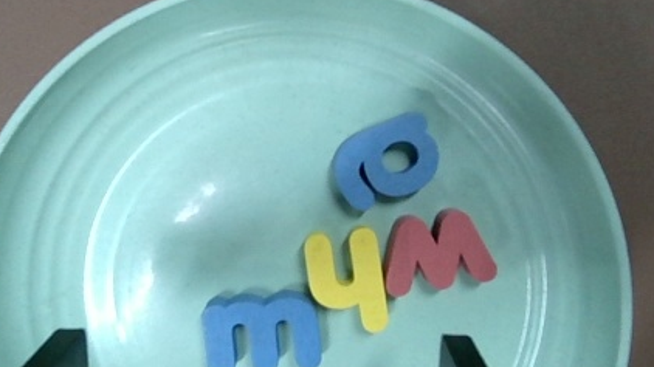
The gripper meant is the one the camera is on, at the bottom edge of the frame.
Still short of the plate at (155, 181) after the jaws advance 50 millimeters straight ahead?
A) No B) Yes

A

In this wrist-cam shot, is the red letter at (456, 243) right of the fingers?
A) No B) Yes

B

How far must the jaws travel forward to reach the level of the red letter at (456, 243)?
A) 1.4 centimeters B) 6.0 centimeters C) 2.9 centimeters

C

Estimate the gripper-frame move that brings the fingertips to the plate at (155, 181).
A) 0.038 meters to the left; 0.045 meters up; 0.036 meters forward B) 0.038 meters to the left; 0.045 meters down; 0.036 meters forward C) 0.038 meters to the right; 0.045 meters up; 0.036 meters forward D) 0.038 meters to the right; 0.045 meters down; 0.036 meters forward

A

